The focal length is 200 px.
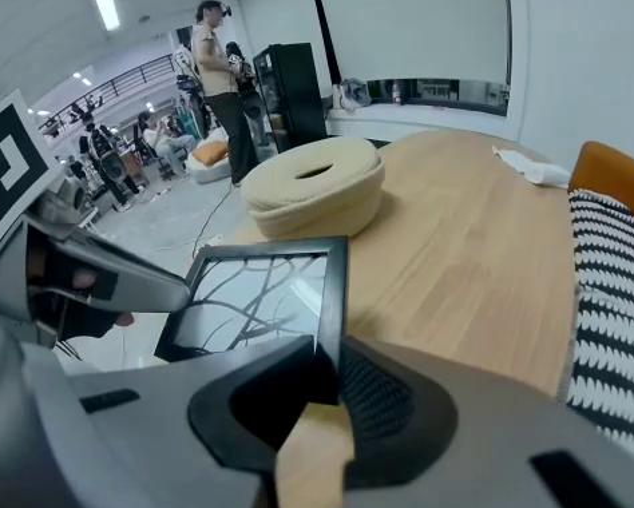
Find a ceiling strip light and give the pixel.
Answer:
(104, 6)

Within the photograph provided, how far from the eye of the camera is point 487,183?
1.022 feet

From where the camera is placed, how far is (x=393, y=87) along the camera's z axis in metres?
1.324

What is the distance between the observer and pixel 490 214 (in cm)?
25.6

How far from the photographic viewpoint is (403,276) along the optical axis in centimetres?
22.5

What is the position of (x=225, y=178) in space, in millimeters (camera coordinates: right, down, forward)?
(-1025, -826, 2039)

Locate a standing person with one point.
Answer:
[214, 64]

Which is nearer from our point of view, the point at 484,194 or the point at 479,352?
the point at 479,352

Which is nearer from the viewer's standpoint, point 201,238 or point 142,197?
point 201,238

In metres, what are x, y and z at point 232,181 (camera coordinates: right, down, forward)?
(-0.846, -0.710, 1.833)

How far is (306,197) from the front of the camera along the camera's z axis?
0.758 ft

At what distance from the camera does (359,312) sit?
0.208 meters

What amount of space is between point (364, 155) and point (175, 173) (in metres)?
3.493

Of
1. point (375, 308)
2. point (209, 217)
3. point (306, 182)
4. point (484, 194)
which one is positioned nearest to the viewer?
point (375, 308)

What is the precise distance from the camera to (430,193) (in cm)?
32.7

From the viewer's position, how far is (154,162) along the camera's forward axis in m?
3.149

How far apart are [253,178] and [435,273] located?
277 millimetres

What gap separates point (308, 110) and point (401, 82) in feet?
2.801

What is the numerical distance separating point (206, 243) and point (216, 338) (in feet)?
4.009
